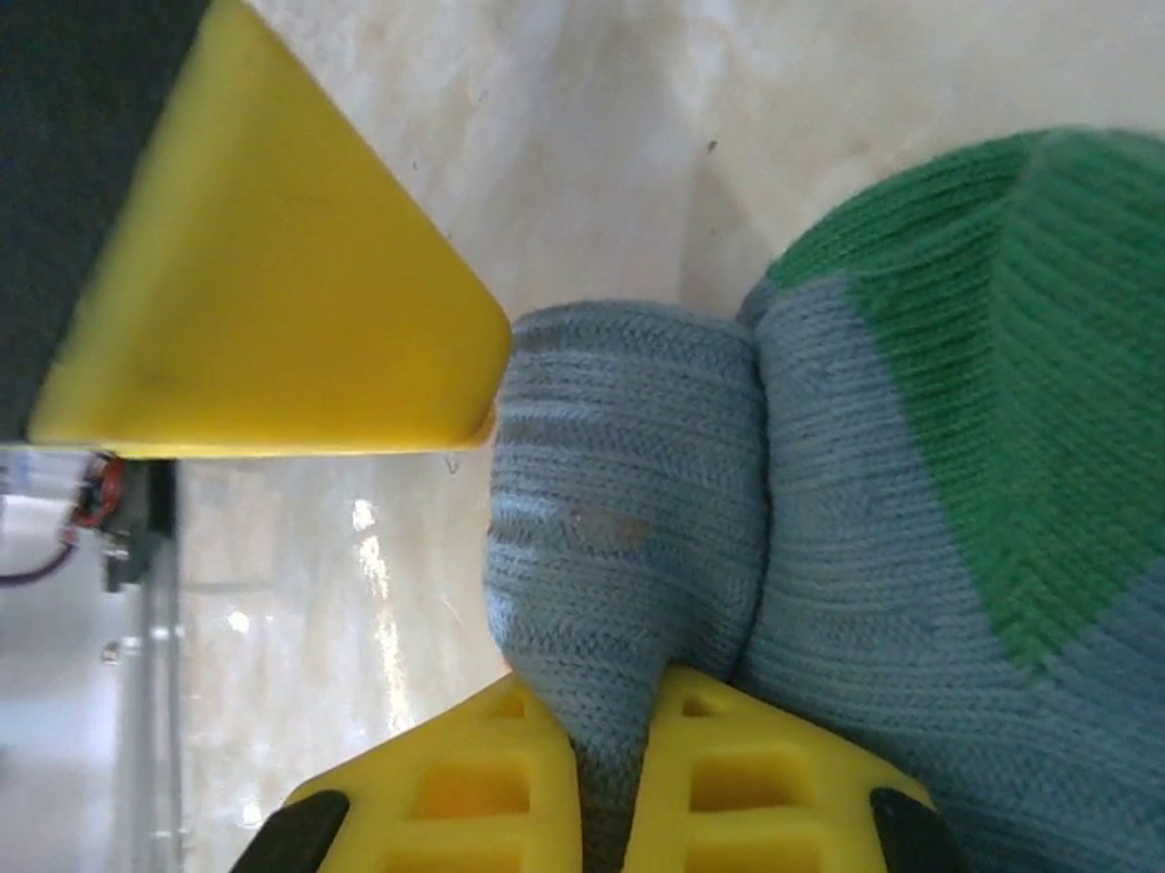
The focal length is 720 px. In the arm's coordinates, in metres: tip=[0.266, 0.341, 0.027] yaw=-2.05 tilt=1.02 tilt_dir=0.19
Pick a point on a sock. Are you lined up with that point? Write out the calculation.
Sock: at (628, 528)
Going straight down, the gripper lands at: (676, 706)
Error right in the image ≈ 0.018 m (measured parallel to the ground, though from here the point appears left of the landing spot)
Error up in the image ≈ 0.021 m
Image right, in the arm's axes = (cos(yaw), sin(yaw)) = (cos(-2.05), sin(-2.05)) = (-0.461, -0.887)
Image up, in the arm's axes = (-sin(yaw), cos(yaw)) = (0.887, -0.461)
Move = error right * image right + error up * image up = 0.018 * (-0.461, -0.887) + 0.021 * (0.887, -0.461) = (0.010, -0.026) m
Goal = tip + move = (0.266, 0.341) + (0.010, -0.026) = (0.276, 0.315) m
Length of the move = sqrt(0.010^2 + (-0.026)^2) = 0.028 m
Lined up (within 0.02 m)? 0.028 >= 0.02, so no
